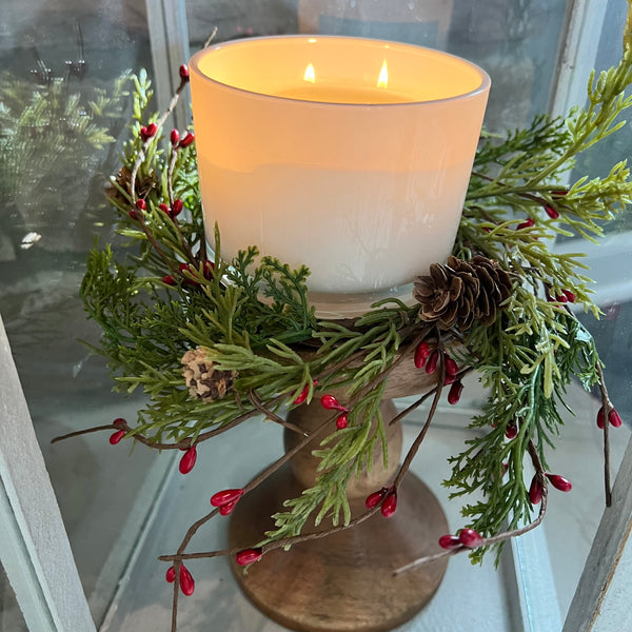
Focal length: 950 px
Edge to edge, the wooden pedestal stand at pixel (342, 556) spans 112 millimetres.
The pine cone at pixel (462, 292) is roughly 26 millimetres across.
